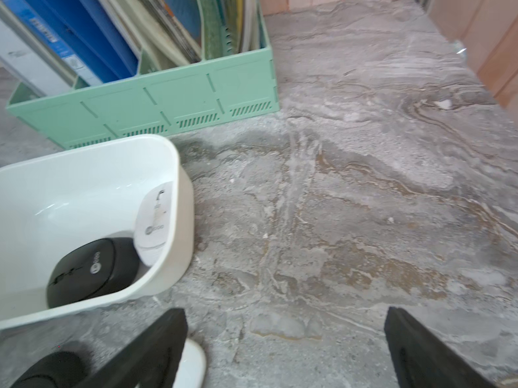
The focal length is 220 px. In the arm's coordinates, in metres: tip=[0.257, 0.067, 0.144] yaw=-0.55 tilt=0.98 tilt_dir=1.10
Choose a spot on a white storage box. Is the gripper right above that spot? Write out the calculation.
White storage box: pixel (64, 200)
Spot straight below the gripper: (305, 324)
Error right in the image ≈ -0.320 m
Error up in the image ≈ 0.136 m
Image right, in the arm's axes = (cos(yaw), sin(yaw)) = (cos(-0.55), sin(-0.55)) = (0.853, -0.523)
Image up, in the arm's axes = (-sin(yaw), cos(yaw)) = (0.523, 0.853)
Move = error right × image right + error up × image up = -0.320 × (0.853, -0.523) + 0.136 × (0.523, 0.853) = (-0.202, 0.283) m
Target = tip + move = (0.257, 0.067) + (-0.202, 0.283) = (0.055, 0.350) m
Distance to move = √((-0.202)² + 0.283²) = 0.348 m
Lined up (within 0.02 m)? 0.348 ≥ 0.02, so no
